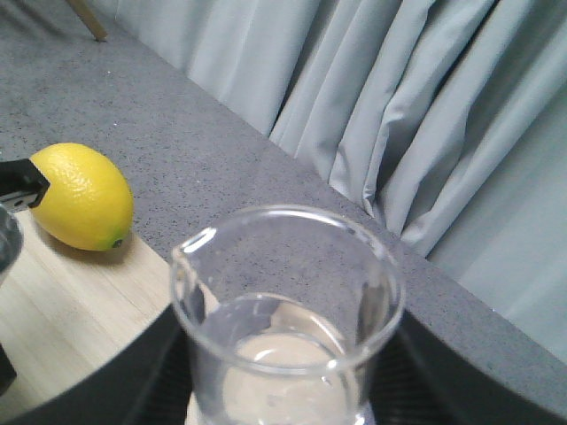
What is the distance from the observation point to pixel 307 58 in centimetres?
62.3

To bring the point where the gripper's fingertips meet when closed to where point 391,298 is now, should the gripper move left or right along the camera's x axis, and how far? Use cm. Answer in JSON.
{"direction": "right", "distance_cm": 2.3}

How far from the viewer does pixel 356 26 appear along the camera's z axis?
52.9 centimetres

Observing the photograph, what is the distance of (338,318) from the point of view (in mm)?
120

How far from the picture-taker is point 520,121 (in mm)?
464

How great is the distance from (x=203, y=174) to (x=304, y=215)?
411mm

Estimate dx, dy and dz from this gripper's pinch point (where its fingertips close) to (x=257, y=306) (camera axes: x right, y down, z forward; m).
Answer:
(-0.009, -0.003, 0.005)

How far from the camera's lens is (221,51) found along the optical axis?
69.1 cm

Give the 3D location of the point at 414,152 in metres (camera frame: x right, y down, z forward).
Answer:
(0.156, -0.062, 0.532)

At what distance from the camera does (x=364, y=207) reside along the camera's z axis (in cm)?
59.8

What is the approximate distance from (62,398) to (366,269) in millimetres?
69

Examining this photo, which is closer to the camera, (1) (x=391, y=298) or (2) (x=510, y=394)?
(2) (x=510, y=394)

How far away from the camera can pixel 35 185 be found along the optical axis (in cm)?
21.9

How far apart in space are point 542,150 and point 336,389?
0.507 meters

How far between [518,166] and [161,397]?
53.2 cm

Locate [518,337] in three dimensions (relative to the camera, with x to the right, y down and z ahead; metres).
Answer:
(0.270, 0.157, 0.509)

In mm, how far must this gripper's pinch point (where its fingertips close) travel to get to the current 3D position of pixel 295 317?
7

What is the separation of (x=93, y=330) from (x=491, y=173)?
0.461m

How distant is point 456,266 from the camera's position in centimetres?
57.8

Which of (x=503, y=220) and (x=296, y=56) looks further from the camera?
(x=296, y=56)

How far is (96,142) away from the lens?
18.44 inches

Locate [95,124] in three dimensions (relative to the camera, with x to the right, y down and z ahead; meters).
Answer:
(-0.217, -0.089, 0.496)

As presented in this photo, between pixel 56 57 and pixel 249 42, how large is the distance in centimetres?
26.2

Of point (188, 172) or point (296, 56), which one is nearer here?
point (188, 172)

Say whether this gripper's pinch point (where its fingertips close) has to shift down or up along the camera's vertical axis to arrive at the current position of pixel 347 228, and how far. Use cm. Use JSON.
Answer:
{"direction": "up", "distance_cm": 2.5}

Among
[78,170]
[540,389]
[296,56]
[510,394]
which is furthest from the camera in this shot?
[296,56]

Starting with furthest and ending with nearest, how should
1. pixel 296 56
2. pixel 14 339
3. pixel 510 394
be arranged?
pixel 296 56 > pixel 14 339 > pixel 510 394
